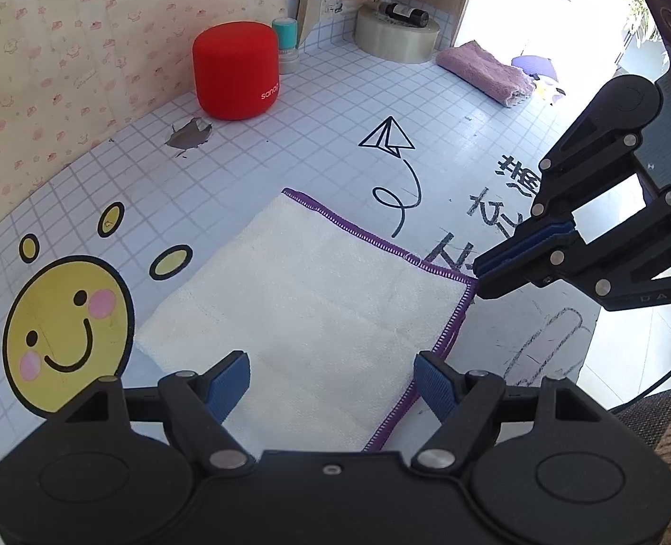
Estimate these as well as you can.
Q: need distance the surface at <349, 58> to the surface at <28, 252>
A. 116 cm
B. 24 cm
C. 68 cm
D. 40 cm
A: D
Q: Report the depth value at the surface at <103, 252>.
A. 21 cm
B. 37 cm
A: A
Q: Depth reading at the surface at <156, 13>?
A. 21 cm
B. 31 cm
A: A
Q: Depth to the surface at <28, 252>, please.
A. 53 cm
B. 13 cm
C. 20 cm
D. 33 cm
A: C
